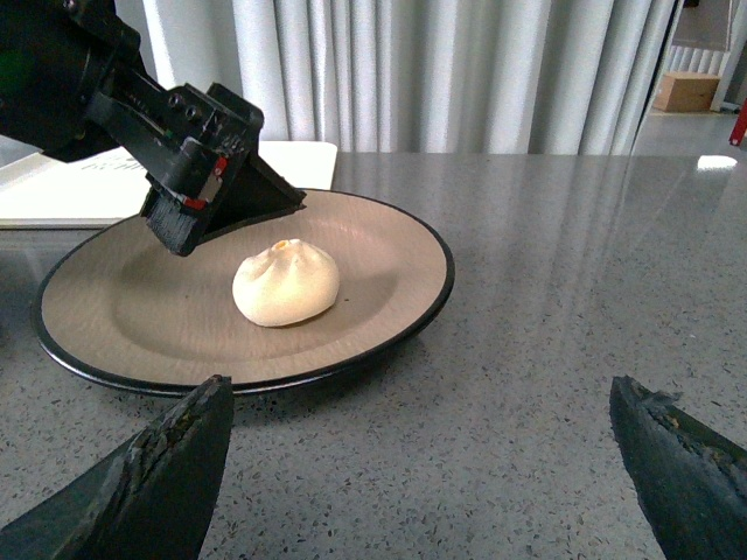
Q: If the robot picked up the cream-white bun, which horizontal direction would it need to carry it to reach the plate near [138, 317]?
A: Left
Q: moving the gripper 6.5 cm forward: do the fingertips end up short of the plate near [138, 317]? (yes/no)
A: Yes
